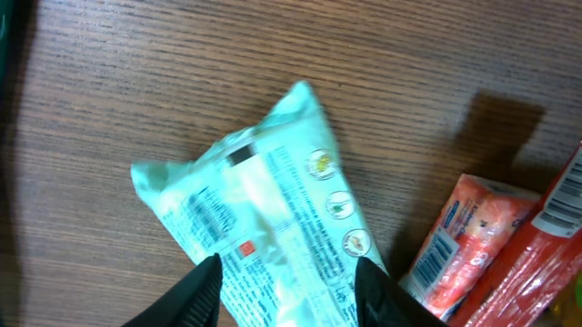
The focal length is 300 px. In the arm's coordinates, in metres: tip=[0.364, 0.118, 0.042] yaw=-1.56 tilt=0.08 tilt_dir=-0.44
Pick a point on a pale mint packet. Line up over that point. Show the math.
Pale mint packet: pixel (272, 211)
Where the gripper would land: (285, 218)
Error right in the picture ~ -0.006 m
Error up in the picture ~ 0.003 m
Picture right, in the arm's axes = (cos(yaw), sin(yaw)) = (cos(-1.56), sin(-1.56)) = (0.011, -1.000)
Picture up, in the arm's axes = (-sin(yaw), cos(yaw)) = (1.000, 0.011)
Move = error right * picture right + error up * picture up = -0.006 * (0.011, -1.000) + 0.003 * (1.000, 0.011) = (0.003, 0.006) m
Target = tip + move = (0.364, 0.118) + (0.003, 0.006) = (0.367, 0.124) m
Distance to move = sqrt(0.003**2 + 0.006**2) = 0.007 m
Lined up before moving (within 0.02 m)? 0.007 < 0.02, so yes
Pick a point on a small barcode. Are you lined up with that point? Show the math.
Small barcode: pixel (205, 218)
Where the gripper would land: (285, 218)
Error right in the picture ~ -0.034 m
Error up in the picture ~ 0.000 m
Picture right, in the arm's axes = (cos(yaw), sin(yaw)) = (cos(-1.56), sin(-1.56)) = (0.011, -1.000)
Picture up, in the arm's axes = (-sin(yaw), cos(yaw)) = (1.000, 0.011)
Move = error right * picture right + error up * picture up = -0.034 * (0.011, -1.000) + 0.000 * (1.000, 0.011) = (0.000, 0.034) m
Target = tip + move = (0.364, 0.118) + (0.000, 0.034) = (0.364, 0.152) m
Distance to move = sqrt(0.000**2 + 0.034**2) = 0.034 m
Lined up (within 0.02 m)? 0.034 >= 0.02, so no
